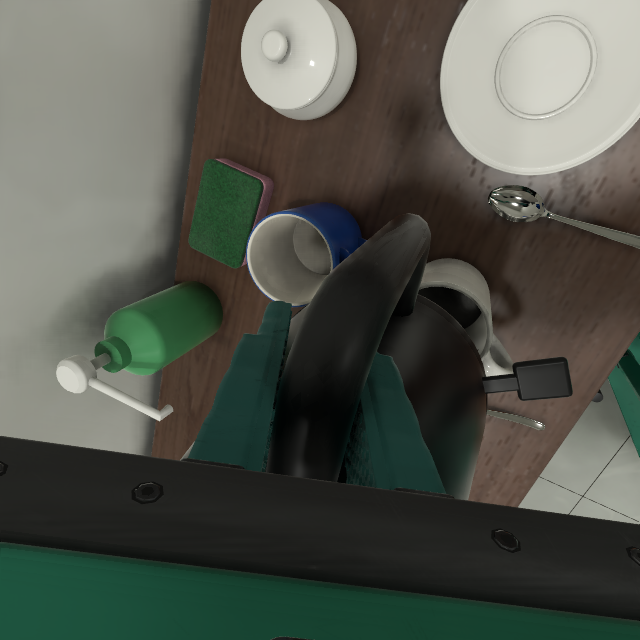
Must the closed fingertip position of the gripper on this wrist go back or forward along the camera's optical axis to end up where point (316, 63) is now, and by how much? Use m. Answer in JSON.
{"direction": "forward", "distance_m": 0.109}

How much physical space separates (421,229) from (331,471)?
114 millimetres

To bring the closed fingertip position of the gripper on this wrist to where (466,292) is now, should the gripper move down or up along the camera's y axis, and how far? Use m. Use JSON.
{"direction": "up", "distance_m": 0.025}

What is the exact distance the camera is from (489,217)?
0.378 meters

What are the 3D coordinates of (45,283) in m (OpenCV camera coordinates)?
(-0.233, -0.031, 0.366)

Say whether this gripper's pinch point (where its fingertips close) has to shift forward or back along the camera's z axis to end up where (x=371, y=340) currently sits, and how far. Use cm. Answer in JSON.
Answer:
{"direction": "back", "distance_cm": 8.8}

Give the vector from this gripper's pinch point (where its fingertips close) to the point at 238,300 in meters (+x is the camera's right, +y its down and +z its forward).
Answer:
(-0.091, -0.028, 0.290)

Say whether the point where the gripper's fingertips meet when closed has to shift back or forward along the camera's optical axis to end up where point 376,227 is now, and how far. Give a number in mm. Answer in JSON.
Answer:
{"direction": "forward", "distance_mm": 207}

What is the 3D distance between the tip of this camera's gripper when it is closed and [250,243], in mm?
176

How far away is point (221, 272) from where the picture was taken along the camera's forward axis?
49.4 cm

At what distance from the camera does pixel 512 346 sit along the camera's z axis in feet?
1.344

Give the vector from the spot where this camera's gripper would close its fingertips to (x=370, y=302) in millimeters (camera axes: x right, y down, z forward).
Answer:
(17, -10, -86)

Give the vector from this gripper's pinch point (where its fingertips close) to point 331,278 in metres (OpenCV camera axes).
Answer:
(0.006, -0.017, -0.080)

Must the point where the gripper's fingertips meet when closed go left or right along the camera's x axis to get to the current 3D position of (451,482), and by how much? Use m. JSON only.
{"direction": "right", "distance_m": 0.060}

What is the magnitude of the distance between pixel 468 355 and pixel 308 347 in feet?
0.570

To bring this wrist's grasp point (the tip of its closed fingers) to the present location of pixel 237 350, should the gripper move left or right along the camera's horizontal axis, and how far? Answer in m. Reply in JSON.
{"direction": "left", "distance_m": 0.025}

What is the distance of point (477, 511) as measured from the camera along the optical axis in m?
0.077

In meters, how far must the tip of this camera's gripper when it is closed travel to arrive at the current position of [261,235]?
0.186

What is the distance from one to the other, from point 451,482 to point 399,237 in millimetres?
107

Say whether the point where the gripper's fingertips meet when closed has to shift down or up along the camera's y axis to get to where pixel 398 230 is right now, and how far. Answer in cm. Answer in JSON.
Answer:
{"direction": "up", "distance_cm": 4.1}
